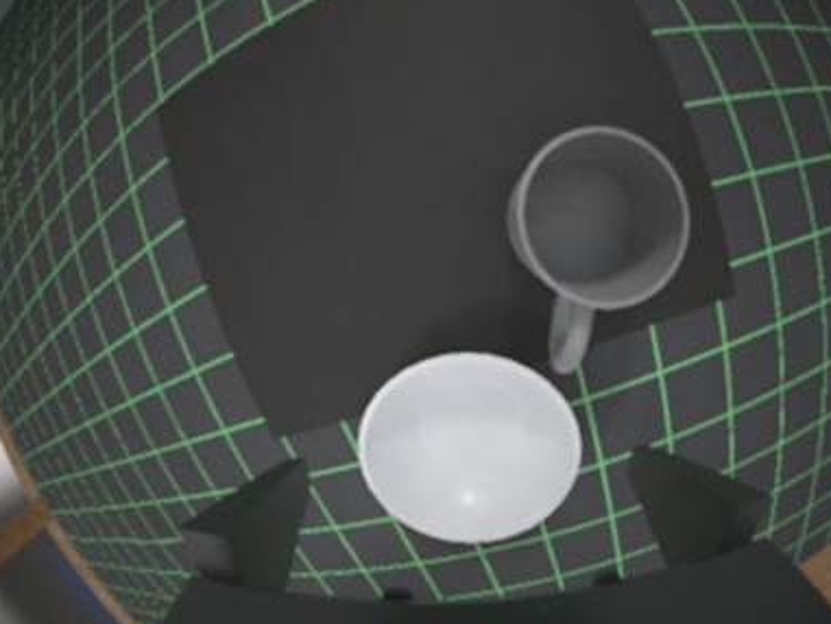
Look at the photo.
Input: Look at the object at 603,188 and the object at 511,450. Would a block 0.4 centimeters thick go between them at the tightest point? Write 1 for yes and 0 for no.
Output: 1
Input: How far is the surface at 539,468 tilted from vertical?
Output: Approximately 40°.
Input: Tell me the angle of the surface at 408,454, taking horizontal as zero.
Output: Approximately 41°.
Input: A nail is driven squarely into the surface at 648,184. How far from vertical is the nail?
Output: Approximately 90°.
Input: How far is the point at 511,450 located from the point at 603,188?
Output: Approximately 17.1 centimeters.
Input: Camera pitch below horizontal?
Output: Approximately 75°.
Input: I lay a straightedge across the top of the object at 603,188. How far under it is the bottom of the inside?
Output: Approximately 6.2 centimeters.
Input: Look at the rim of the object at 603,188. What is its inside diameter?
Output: Approximately 7.1 centimeters.
